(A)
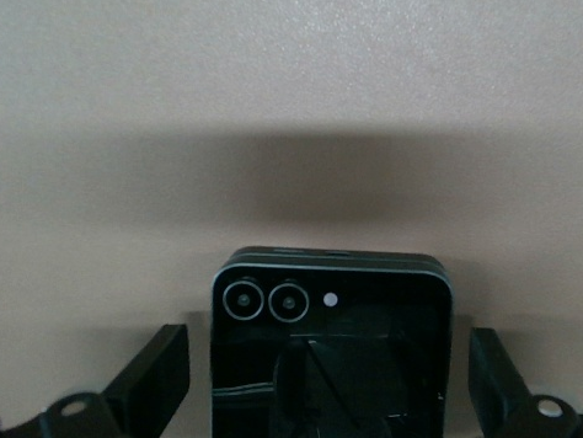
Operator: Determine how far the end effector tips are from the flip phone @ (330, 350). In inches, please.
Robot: 1.1 inches
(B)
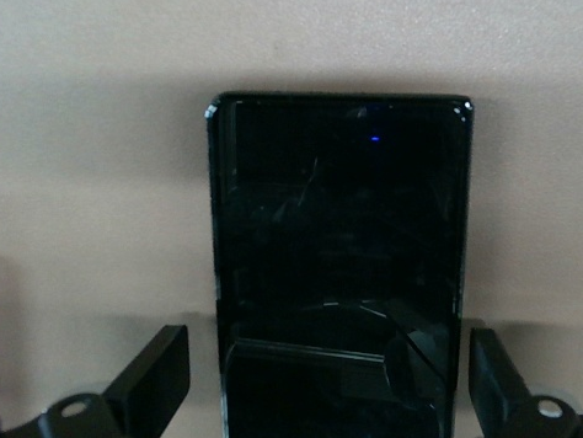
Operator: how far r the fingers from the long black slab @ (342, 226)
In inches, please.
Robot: 2.2 inches
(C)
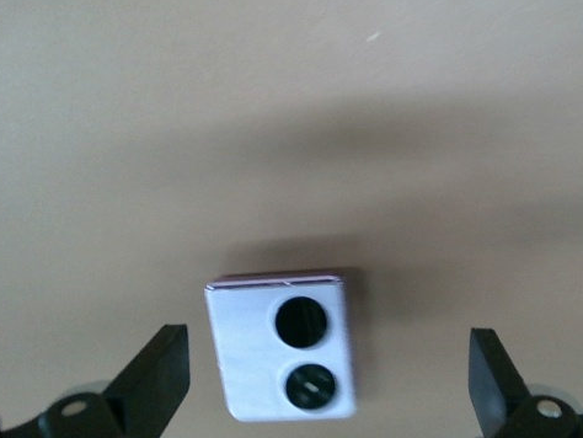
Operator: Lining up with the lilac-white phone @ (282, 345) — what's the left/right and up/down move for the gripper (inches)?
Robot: 1.3 inches left, 1.9 inches down
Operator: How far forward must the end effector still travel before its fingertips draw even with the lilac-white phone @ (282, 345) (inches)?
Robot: 3.7 inches
